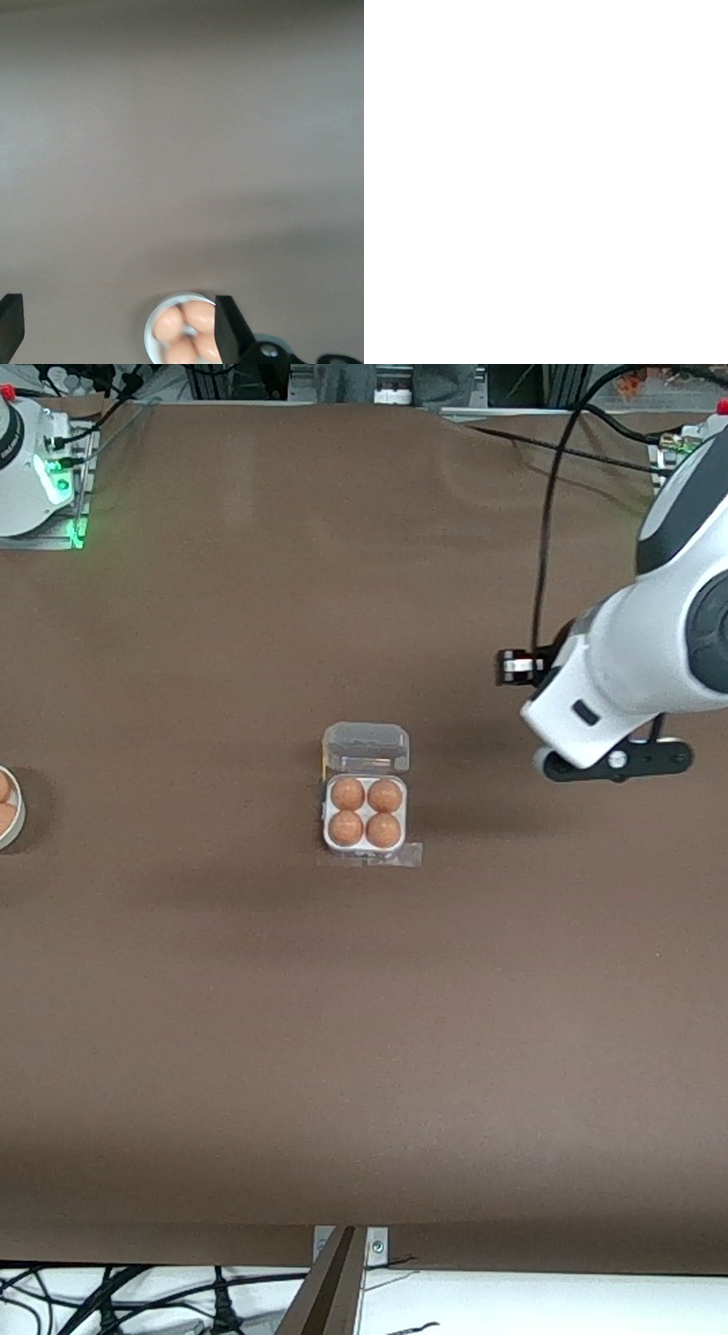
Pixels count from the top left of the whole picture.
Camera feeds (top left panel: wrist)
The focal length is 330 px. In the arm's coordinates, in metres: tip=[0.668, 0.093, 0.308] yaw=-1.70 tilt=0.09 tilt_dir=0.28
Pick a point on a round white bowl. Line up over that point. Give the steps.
Round white bowl: at (152, 351)
Going straight down, the gripper lands at: (141, 217)
Error right in the picture ≈ 0.015 m
Error up in the picture ≈ -0.180 m
Picture right, in the arm's axes = (cos(yaw), sin(yaw)) = (cos(-1.70), sin(-1.70)) = (-0.129, -0.992)
Picture up, in the arm's axes = (-sin(yaw), cos(yaw)) = (0.992, -0.129)
Move = error right × picture right + error up × picture up = 0.015 × (-0.129, -0.992) + (-0.180) × (0.992, -0.129) = (-0.180, 0.008) m
Goal = tip + move = (0.668, 0.093) + (-0.180, 0.008) = (0.488, 0.101) m
Distance to move = √((-0.180)² + 0.008²) = 0.180 m
Lined up before moving (within 0.02 m)? 0.180 ≥ 0.02, so no
